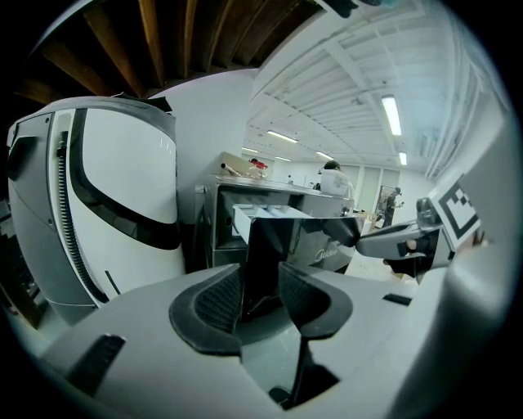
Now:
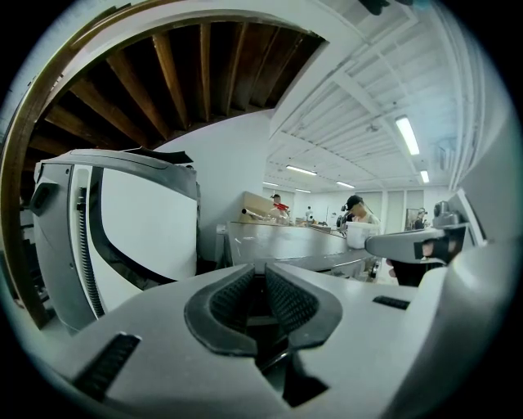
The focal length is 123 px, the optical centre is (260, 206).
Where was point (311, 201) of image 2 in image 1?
[290, 170]
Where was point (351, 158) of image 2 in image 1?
[334, 129]
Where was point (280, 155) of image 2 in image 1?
[262, 119]
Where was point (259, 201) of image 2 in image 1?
[238, 162]
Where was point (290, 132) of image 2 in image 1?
[274, 94]
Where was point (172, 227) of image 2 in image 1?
[152, 164]
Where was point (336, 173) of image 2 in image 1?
[317, 143]
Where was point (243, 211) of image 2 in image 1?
[223, 166]
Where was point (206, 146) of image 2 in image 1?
[182, 104]
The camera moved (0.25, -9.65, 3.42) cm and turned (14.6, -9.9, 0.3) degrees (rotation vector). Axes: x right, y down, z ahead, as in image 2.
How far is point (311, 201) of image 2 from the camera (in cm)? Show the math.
Match in image 1: (290, 170)
Lens distortion: small
With the camera's turn undone = (290, 170) rotated by (-14.6, 9.9, -0.3) degrees = (312, 201)
Shift in x = 312 - 311 = 1 px, too small to triangulate
Depth ≈ 562.4 cm
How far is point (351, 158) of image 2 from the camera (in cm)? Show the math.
Match in image 1: (334, 129)
Lens distortion: too large to triangulate
Depth ≈ 300.7 cm
